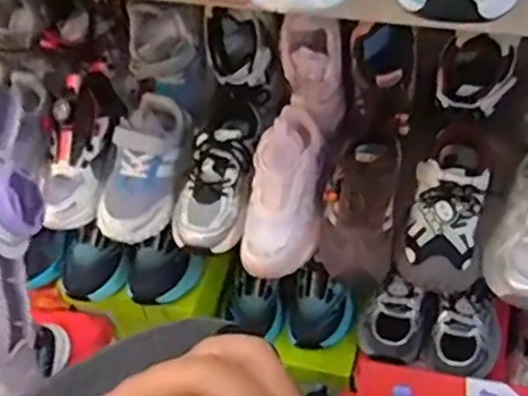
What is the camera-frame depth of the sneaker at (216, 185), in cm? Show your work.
Edge pixels: (234, 98), (201, 251)
True size parallel to the image plane ≈ 18.8 cm
Apparent size = sqrt((234 - 201)^2 + (251 - 98)^2) = 157 px
Focal length ≈ 680 px
Distance = focal length * true size / apparent size = 680 * 18.8 / 157 = 81.4 cm
